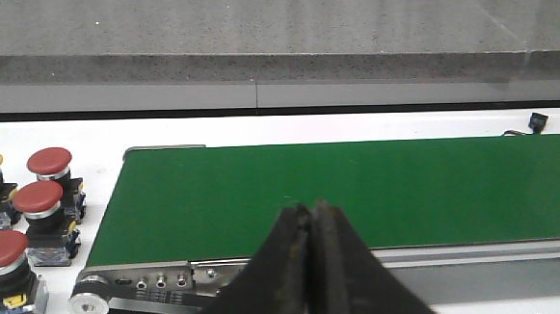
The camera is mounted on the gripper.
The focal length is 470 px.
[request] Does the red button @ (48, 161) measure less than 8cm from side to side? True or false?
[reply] True.
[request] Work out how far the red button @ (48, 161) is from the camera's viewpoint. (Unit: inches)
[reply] About 17.6in.
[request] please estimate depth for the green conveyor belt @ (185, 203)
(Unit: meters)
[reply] About 0.408m.
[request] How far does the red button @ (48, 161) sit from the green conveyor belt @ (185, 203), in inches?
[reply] About 5.8in.
